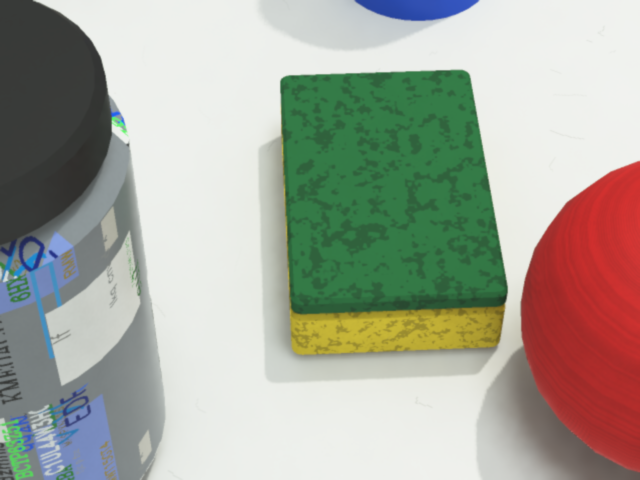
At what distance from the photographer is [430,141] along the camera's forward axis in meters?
0.41

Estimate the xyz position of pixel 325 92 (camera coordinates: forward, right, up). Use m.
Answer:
(0.418, 0.002, 0.043)

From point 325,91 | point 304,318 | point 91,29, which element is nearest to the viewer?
point 304,318

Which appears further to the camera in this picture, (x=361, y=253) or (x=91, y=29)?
(x=91, y=29)

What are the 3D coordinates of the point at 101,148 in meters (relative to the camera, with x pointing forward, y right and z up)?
(0.281, -0.043, 0.018)

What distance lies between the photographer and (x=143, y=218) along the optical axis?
1.372 ft

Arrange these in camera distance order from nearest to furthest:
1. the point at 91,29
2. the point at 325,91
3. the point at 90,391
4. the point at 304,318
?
1. the point at 90,391
2. the point at 304,318
3. the point at 325,91
4. the point at 91,29

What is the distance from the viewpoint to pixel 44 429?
311mm

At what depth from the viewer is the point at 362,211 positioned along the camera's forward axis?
1.270 ft

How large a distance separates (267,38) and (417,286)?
134 mm

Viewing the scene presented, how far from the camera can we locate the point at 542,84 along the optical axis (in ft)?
1.50

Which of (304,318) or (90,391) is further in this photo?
(304,318)

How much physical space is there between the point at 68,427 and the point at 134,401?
2.1cm

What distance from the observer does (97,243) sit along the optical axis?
0.28m

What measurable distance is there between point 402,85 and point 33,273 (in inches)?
6.82

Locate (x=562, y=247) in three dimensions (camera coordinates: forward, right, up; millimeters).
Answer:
(334, 57, -2)

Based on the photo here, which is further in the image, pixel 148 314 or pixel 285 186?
pixel 285 186

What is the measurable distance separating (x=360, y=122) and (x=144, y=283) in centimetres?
11.1

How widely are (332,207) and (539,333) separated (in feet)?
0.25

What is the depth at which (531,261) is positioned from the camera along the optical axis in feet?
1.15

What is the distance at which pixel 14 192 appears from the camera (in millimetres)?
263

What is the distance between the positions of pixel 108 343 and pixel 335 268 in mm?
84

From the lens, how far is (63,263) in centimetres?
27.9
